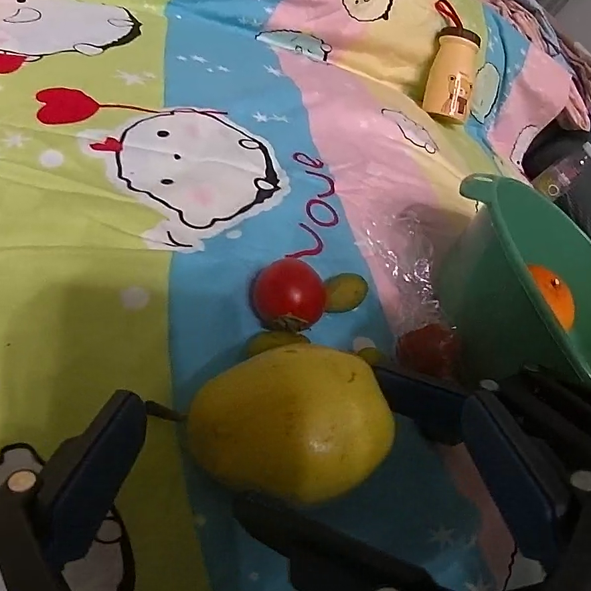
Operator: Compare the true physical dimensions of the yellow fruit @ <298, 422> and the red tomato @ <287, 289>. Which is smaller?
Robot: The red tomato.
Operator: From the camera's point of view, does the yellow fruit @ <298, 422> need to move closer or farther to get to the green bowl @ <507, 328>?
Robot: Farther.
Operator: With respect to the red tomato @ <287, 289>, what is the relative position of the yellow fruit @ <298, 422> along the camera's left/right, up/down and forward/back axes? I need it in cm.
Robot: 0.6 cm right; 3.5 cm down; 6.2 cm back.
Operator: Which horizontal direction does the green bowl @ <507, 328> take toward the red tomato @ <287, 289> in this image, right or left?
Robot: Left.
Operator: Considering only the image's vertical axis, to reach the yellow fruit @ <298, 422>, which way does the green bowl @ <507, 328> need to move?
Robot: Down.
